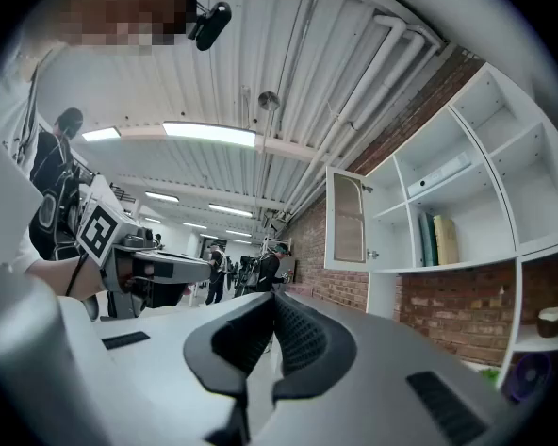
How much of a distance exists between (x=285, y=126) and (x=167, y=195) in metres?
4.446

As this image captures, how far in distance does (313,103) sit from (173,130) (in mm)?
1975

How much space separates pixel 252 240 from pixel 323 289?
303.1 centimetres

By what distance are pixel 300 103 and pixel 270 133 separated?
694mm

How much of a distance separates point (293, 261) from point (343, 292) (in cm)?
210.1

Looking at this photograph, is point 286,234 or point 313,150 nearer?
point 313,150

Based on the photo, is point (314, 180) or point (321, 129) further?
point (314, 180)

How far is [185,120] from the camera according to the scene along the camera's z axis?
1740 millimetres

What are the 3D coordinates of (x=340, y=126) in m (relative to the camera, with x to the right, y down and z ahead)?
(0.664, -1.011, 1.268)

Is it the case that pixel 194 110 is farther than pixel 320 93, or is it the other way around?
pixel 194 110

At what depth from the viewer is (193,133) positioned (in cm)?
161.0

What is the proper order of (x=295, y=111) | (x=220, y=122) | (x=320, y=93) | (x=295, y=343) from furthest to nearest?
1. (x=220, y=122)
2. (x=295, y=111)
3. (x=320, y=93)
4. (x=295, y=343)

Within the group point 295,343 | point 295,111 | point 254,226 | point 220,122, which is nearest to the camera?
point 295,343

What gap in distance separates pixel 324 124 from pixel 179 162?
3.248m

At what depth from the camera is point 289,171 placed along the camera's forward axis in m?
2.810

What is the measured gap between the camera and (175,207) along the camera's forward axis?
14.557 ft

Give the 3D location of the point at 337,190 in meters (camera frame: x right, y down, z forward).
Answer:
(0.403, -0.216, 0.920)

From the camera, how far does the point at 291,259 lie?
3575mm

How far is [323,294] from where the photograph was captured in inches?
77.42

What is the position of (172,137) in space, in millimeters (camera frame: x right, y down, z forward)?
(-1814, -1458, 1820)

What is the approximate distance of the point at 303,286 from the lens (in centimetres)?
251.0

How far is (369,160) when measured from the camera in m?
1.449

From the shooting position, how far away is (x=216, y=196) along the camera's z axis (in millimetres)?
3939
